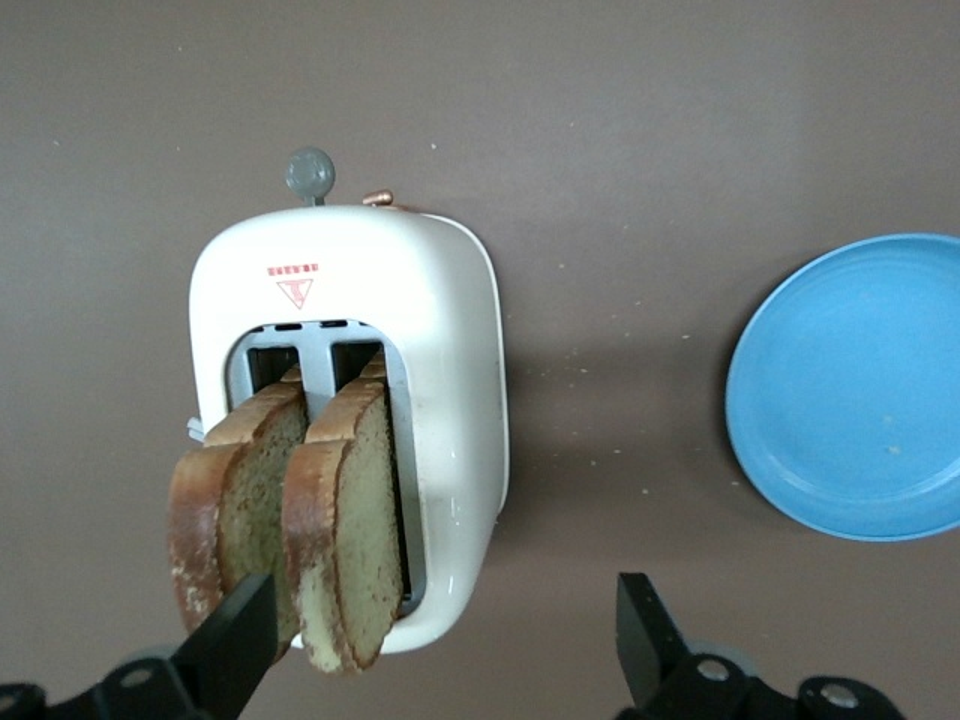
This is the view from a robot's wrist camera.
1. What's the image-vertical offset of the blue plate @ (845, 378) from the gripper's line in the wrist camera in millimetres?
up by 35 mm
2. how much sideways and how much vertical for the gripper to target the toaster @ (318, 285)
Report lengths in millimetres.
left by 63 mm; up by 89 mm
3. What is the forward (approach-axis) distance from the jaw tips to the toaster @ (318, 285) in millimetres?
98 mm
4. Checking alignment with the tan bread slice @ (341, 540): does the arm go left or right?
left
